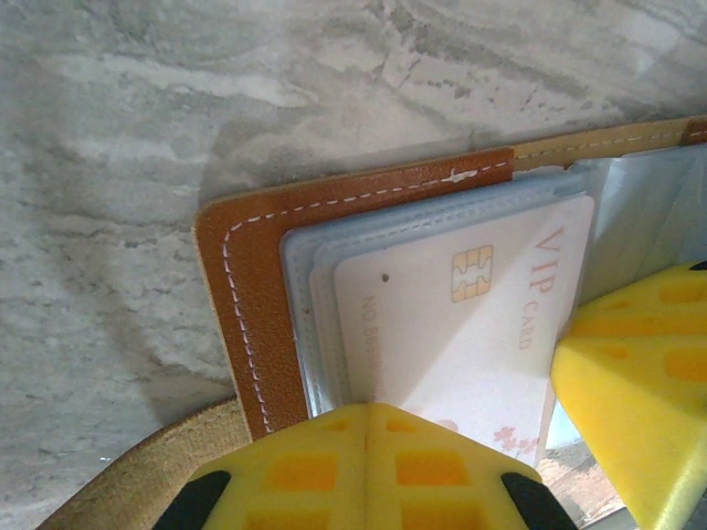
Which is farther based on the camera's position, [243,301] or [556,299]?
[556,299]

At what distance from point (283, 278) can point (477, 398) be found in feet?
0.19

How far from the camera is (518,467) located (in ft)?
0.21

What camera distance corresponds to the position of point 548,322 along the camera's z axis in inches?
3.88

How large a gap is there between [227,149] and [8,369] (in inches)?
1.92

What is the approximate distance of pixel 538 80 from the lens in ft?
0.26

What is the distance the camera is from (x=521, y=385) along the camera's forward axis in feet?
0.35

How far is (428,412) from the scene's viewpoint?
0.318 feet

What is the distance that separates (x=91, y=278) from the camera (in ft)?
0.21

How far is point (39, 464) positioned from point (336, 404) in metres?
0.06

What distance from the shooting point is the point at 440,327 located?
0.283ft

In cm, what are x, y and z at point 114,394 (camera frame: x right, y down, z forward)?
(-4.4, 2.3, 7.7)

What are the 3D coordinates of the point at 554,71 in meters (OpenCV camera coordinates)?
(0.036, -0.036, 0.079)

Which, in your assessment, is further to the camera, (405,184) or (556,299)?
(556,299)

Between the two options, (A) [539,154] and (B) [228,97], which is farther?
(A) [539,154]

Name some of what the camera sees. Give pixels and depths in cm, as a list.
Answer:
- pale silvery-white plastic card (442, 331): 8.7 cm

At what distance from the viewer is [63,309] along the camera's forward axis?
66 mm

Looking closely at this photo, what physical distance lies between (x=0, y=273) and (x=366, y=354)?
5.9 cm
